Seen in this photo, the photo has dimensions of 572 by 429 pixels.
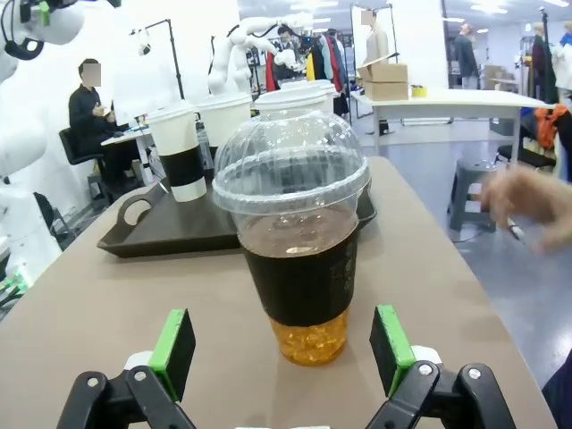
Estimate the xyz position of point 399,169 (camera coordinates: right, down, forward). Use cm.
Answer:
(112.6, -53.5, 307.8)

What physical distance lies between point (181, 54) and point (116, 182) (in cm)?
141.7

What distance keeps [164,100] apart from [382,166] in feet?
7.199

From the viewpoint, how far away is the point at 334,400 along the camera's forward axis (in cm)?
20.1

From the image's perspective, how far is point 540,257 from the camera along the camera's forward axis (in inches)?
60.01

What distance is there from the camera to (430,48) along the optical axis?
14.648ft

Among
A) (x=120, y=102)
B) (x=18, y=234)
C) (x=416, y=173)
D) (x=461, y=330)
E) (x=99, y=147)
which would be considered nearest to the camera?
(x=461, y=330)

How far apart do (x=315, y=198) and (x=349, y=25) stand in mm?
5545

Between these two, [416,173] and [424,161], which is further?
[424,161]

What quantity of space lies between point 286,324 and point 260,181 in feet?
0.327

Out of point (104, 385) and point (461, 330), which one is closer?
point (104, 385)

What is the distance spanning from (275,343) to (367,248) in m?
0.163

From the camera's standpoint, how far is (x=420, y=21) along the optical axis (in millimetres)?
4270

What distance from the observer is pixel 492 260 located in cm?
160.8

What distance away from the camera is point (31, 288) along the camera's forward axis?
1.240 feet

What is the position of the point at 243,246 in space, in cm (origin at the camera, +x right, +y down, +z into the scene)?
(-2.5, 1.4, 18.9)

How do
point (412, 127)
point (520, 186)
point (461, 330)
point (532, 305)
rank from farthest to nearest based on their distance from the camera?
point (412, 127) > point (532, 305) > point (520, 186) > point (461, 330)

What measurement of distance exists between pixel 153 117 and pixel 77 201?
3278mm

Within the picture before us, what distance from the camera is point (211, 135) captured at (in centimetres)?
49.8

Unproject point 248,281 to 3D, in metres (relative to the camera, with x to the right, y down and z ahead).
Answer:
(-0.041, 0.063, 0.341)

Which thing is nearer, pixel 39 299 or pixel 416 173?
pixel 39 299

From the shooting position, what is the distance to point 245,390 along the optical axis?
219 mm

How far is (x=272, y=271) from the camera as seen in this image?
0.598ft
